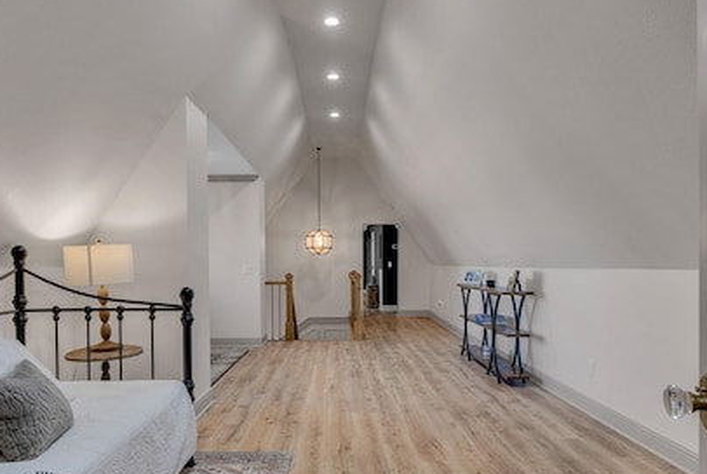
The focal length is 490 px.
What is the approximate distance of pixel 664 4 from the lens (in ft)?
6.68

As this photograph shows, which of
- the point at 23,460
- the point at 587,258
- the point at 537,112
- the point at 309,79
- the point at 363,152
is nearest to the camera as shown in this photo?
the point at 23,460

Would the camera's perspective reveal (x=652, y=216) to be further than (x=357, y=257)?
No

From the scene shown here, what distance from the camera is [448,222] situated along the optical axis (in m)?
6.98

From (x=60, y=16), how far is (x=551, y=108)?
2.68 m

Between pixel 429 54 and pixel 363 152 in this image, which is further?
pixel 363 152

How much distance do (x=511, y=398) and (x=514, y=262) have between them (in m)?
1.70

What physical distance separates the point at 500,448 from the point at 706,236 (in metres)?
2.63

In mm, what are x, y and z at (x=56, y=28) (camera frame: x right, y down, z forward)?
(-1356, -942, 2263)

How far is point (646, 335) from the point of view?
3210mm

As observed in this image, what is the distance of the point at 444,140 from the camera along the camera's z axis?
509cm

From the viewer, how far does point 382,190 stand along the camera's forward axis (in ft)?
33.5

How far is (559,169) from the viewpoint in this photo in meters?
3.48

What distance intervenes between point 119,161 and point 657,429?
12.9ft

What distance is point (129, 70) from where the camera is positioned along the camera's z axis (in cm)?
293

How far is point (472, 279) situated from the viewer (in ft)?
21.5

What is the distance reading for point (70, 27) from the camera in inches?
92.1

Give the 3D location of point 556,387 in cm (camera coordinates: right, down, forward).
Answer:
(182, 136, 442)

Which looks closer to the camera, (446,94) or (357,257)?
(446,94)

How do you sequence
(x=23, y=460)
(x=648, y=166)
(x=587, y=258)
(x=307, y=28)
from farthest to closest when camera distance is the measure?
1. (x=307, y=28)
2. (x=587, y=258)
3. (x=648, y=166)
4. (x=23, y=460)

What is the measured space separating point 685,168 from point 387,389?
313cm

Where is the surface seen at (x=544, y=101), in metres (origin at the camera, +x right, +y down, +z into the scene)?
(1.16, -0.82, 3.12)

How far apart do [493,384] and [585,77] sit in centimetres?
317
